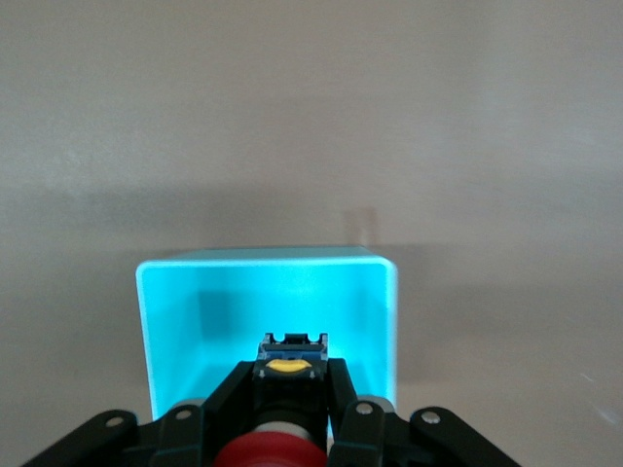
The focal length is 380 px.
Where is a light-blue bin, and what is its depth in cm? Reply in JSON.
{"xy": [210, 302], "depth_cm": 29.8}
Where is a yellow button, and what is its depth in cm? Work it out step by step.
Pixel: (279, 365)
Edges: (267, 366), (311, 366)
Span in pixels = 311 - 267 = 44 px
Real span: about 1.6 cm
Distance from the camera = focal length * real span / span in pixels = 380 * 1.6 / 44 = 13.8 cm
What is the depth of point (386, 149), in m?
0.27
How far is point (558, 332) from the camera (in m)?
0.29
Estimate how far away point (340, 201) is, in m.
0.28
